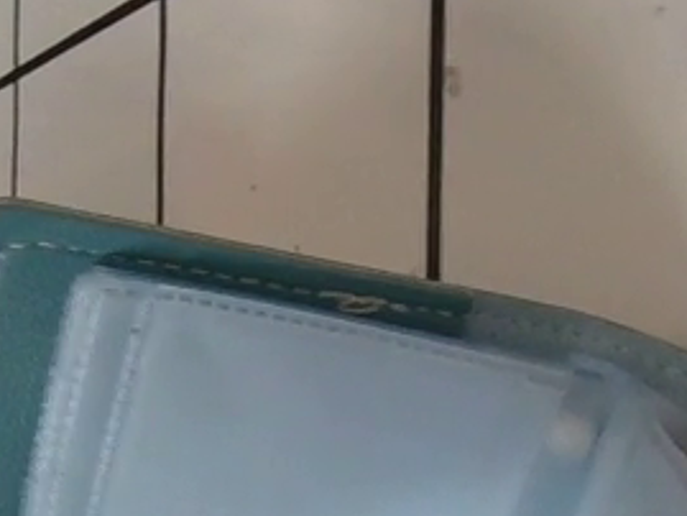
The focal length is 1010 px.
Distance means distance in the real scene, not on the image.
I want to know how far the spot at pixel (340, 31) is from the spot at pixel (563, 108).
The segment joining the spot at pixel (340, 31) and the spot at pixel (563, 108) has a length of 6.1 centimeters.
How far away does the spot at pixel (563, 108) sit from the point where this was shot?
The estimated depth of the spot at pixel (563, 108) from the camera is 15.2 centimeters.
What is the depth value of the spot at pixel (634, 399)?
The range from the camera to the spot at pixel (634, 399) is 12.5 centimeters.
I'm checking: the spot at pixel (144, 60) further than 42 centimeters from the camera?
no
Estimate the distance that separates the spot at pixel (649, 180) and the spot at pixel (634, 399).
Going straight from the spot at pixel (649, 180) to the spot at pixel (634, 399) covers 3.2 centimeters.
